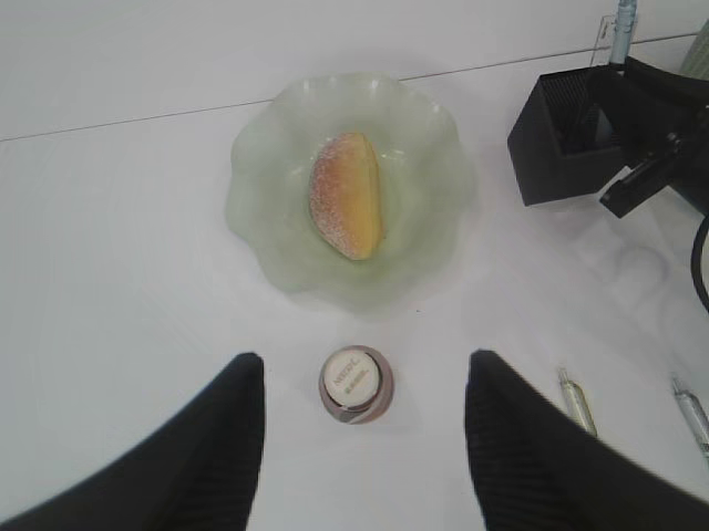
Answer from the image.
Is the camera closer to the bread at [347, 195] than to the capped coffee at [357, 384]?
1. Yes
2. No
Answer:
2
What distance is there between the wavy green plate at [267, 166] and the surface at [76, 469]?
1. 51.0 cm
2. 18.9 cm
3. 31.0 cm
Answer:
3
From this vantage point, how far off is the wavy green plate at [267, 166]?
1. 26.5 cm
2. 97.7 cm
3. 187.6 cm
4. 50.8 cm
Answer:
4
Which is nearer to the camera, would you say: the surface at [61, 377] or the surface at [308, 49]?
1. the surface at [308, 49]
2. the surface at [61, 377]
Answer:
2
